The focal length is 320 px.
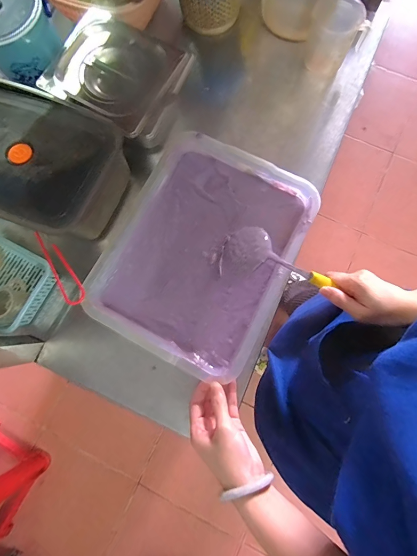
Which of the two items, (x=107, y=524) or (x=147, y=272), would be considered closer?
(x=147, y=272)

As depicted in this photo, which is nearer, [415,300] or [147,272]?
[415,300]

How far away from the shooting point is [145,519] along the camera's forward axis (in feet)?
3.987

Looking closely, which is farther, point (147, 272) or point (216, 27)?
point (216, 27)

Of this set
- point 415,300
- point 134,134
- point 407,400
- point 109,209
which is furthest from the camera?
point 109,209

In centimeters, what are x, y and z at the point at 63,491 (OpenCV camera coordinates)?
(-50.8, 73.9, 122.3)

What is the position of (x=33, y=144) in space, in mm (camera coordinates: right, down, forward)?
(-229, -176, 414)

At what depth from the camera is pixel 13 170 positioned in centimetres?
40.8

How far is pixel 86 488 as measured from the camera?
1.235 metres

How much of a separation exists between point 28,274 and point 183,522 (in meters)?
1.141

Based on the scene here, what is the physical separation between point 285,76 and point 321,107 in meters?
0.085

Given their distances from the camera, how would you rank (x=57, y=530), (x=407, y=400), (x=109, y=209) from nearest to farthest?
1. (x=407, y=400)
2. (x=109, y=209)
3. (x=57, y=530)

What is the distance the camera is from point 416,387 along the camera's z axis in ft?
0.793

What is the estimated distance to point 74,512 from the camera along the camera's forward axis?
3.981ft

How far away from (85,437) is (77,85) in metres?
1.224

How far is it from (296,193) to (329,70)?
0.267m

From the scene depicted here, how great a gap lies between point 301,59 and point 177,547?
1486 millimetres

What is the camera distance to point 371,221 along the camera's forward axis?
4.496ft

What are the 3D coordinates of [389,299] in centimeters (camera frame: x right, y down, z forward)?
(22.0, 2.4, 39.1)

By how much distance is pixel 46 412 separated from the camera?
127.1 centimetres

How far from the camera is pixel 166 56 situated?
1.498ft

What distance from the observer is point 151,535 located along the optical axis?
1.205 m
